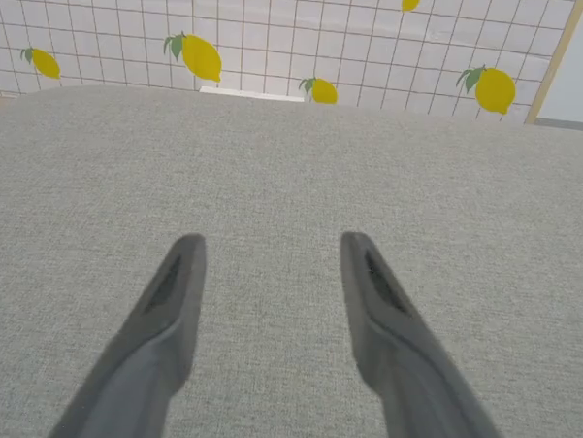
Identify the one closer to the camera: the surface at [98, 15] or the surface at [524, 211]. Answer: surface at [524, 211]
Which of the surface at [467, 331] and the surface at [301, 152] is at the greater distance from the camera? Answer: surface at [301, 152]
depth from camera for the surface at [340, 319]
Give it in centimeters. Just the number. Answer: 25.4
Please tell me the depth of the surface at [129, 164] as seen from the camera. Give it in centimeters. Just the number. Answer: 34.9
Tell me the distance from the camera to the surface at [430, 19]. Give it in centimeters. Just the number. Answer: 88.6
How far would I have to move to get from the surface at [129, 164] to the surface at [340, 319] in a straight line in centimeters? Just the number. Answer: 20.1
